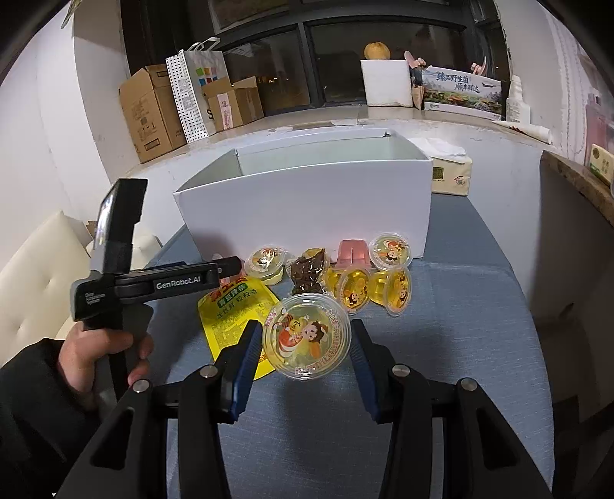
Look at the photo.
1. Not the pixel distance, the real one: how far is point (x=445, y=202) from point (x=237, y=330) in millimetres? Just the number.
378
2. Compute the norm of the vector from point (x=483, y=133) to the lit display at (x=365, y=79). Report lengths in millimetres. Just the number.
not visible
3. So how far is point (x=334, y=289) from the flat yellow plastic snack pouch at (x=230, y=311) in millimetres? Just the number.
106
